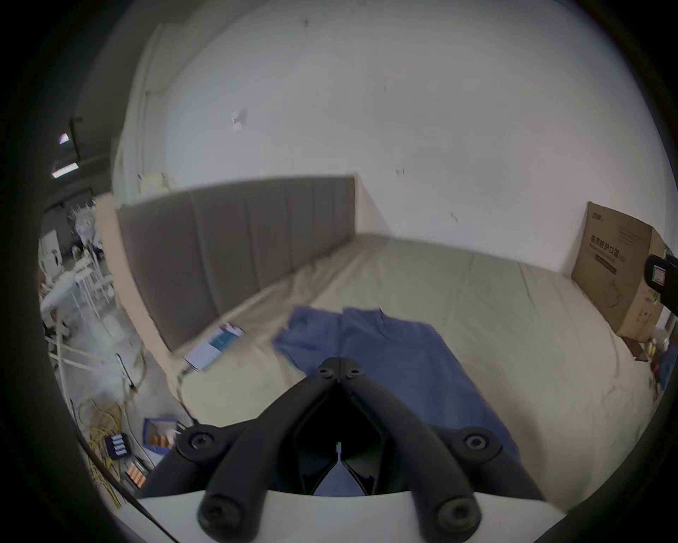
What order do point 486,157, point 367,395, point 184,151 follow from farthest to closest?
1. point 184,151
2. point 486,157
3. point 367,395

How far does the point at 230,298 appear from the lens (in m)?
0.495

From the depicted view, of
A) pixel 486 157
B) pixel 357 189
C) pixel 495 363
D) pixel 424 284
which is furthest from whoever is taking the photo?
pixel 357 189

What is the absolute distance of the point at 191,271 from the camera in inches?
14.72

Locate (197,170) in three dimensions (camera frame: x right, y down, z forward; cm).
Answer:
(-171.4, -123.0, 182.6)

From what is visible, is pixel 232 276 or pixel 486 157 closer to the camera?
pixel 232 276

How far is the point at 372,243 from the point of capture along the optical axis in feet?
3.454

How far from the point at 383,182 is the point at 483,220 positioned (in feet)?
2.042

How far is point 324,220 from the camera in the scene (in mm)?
855

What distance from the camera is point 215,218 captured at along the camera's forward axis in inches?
15.96

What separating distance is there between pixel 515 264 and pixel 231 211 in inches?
50.31

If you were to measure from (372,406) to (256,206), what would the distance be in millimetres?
563

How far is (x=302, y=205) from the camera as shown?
27.41 inches

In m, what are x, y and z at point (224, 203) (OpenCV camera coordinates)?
(-0.281, -0.166, 0.418)

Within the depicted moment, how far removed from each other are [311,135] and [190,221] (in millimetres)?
1142

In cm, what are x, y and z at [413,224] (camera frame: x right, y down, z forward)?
(43.7, -28.3, 111.1)

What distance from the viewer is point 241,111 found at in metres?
1.263

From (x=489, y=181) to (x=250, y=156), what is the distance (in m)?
1.754

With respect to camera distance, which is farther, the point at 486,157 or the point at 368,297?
the point at 486,157

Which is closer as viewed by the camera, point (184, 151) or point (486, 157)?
point (486, 157)

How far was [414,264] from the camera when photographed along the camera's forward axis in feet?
2.613

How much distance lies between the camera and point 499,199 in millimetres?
814

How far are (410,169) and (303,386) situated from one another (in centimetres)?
118.0
